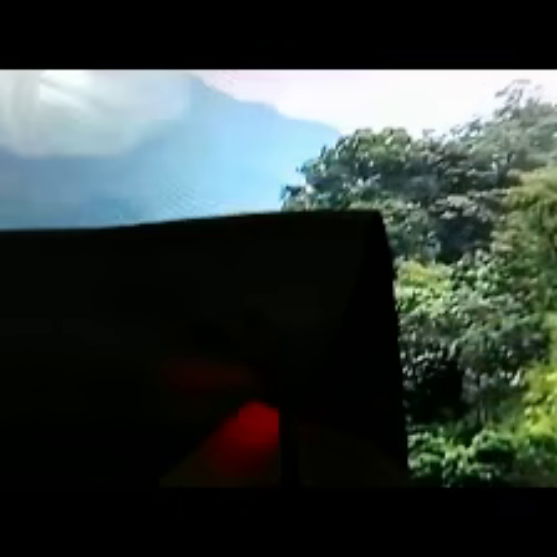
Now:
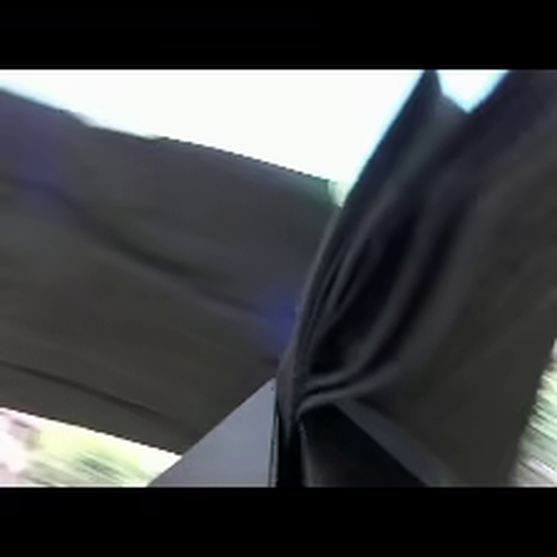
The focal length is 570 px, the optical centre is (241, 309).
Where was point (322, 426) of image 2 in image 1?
on the gripper
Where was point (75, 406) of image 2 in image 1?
out of view
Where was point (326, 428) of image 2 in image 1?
on the gripper
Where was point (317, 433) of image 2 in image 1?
on the gripper
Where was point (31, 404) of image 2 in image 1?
out of view
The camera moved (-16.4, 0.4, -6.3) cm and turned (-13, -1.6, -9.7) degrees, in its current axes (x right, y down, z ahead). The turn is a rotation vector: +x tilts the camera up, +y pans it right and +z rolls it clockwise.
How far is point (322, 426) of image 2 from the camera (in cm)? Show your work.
Same point in image 1: it moves with the camera, so can't triangulate
Estimated depth ~ 13.0 cm
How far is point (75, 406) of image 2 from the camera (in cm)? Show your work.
Same point in image 1: out of view, so can't triangulate
Estimated depth ~ 45.2 cm
